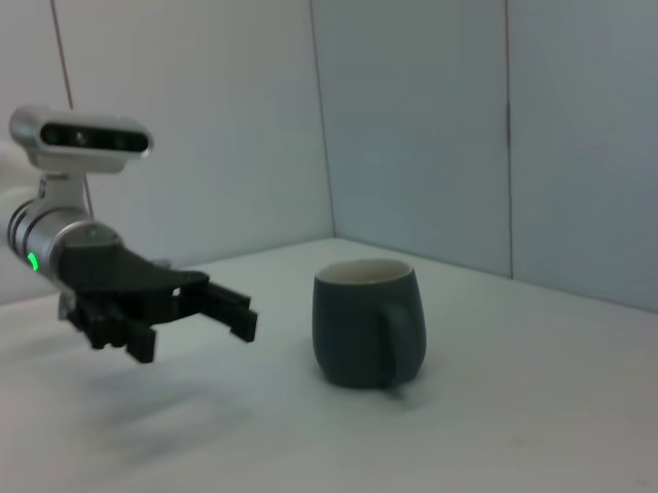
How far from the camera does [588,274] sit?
652 mm

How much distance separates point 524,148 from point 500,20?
0.462 ft

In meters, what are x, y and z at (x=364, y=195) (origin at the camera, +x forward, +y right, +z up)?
(0.969, 0.044, 0.082)

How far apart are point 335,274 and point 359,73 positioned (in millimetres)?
481

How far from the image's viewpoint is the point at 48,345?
64.3cm

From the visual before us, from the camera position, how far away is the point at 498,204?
73.8cm

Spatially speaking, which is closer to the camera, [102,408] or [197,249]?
[102,408]

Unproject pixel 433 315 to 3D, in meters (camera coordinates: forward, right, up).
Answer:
(0.644, 0.101, -0.070)

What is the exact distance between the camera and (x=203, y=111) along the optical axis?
92.8 centimetres

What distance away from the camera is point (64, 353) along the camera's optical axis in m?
0.616

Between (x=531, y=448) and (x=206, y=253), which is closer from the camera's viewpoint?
(x=531, y=448)

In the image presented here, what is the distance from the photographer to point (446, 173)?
2.628ft

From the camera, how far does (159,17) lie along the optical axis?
87.6 centimetres

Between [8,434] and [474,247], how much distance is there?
21.50 inches

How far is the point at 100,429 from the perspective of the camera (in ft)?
1.507

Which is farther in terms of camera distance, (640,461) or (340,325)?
(340,325)

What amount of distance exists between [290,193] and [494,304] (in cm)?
45.6

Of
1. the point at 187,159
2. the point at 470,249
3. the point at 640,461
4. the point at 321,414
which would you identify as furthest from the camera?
the point at 187,159

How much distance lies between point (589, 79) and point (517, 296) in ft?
0.771

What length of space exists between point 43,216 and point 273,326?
0.254 meters

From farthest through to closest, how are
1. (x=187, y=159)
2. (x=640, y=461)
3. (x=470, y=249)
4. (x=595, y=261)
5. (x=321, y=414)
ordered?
(x=187, y=159), (x=470, y=249), (x=595, y=261), (x=321, y=414), (x=640, y=461)

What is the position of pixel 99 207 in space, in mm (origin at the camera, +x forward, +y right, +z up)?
(877, -331, 56)

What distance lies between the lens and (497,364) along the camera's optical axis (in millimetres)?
520
